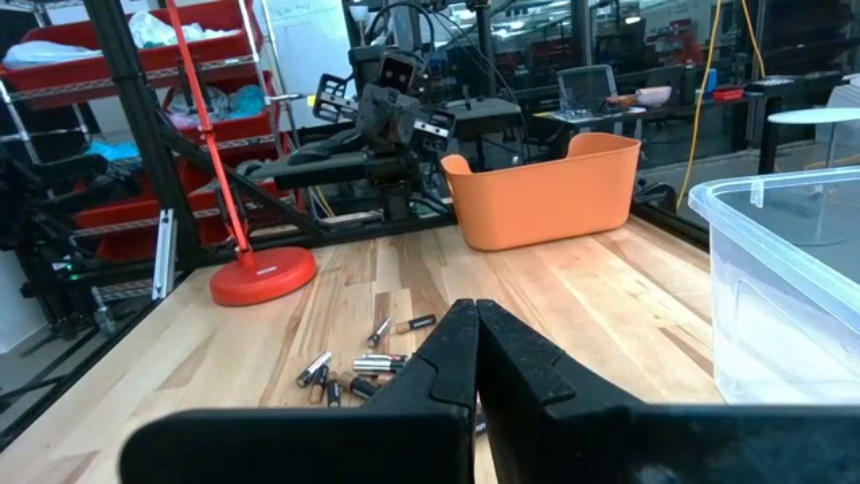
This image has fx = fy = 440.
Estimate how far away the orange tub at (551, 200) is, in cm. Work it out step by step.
Actual span ≈ 24.6 cm
Edges: (456, 205), (635, 176)
Span in the image = √((635 - 456)² + (205 - 176)²) = 181 px
Distance = focal length · actual span / span in the image = 440 · 24.6 / 181 = 59.8 cm
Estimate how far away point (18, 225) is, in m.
2.16
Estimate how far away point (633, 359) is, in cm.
35.8
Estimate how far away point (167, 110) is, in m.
2.21
